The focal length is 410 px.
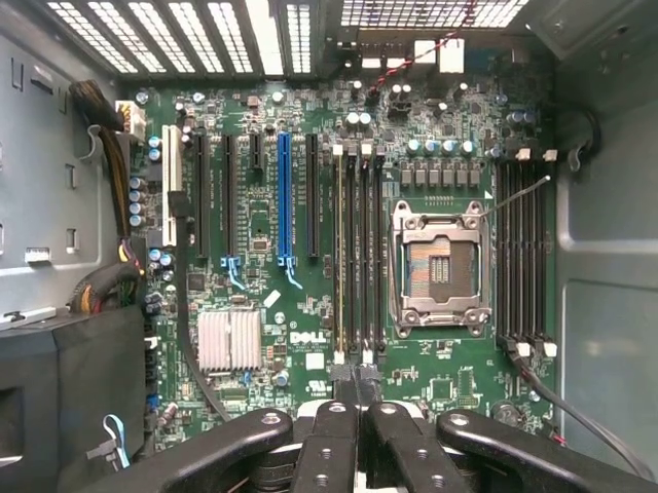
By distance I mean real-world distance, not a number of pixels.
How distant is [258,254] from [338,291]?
0.219ft

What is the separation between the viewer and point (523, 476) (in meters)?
0.086

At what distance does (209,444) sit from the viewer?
8.8cm

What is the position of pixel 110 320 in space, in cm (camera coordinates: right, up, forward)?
(-12.7, -4.1, 23.5)

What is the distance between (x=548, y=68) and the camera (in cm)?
31.0

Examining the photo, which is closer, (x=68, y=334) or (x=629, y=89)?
(x=68, y=334)

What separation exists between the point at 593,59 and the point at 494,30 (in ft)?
0.214

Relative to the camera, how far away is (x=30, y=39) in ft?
0.674

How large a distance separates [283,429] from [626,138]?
271mm

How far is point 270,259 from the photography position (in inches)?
11.95

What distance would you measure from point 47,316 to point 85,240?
0.061 m

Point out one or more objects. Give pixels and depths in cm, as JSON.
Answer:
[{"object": "processor socket", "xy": [440, 263], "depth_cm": 30.5}, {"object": "motherboard", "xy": [297, 339], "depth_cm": 30.4}]

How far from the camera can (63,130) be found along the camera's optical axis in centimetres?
23.3

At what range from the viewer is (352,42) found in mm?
278

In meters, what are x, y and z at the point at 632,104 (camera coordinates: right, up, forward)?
(0.182, 0.088, 0.239)

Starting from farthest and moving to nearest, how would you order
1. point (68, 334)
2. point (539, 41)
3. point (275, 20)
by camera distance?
point (539, 41), point (275, 20), point (68, 334)

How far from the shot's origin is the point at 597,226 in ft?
0.894

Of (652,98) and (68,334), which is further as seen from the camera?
(652,98)
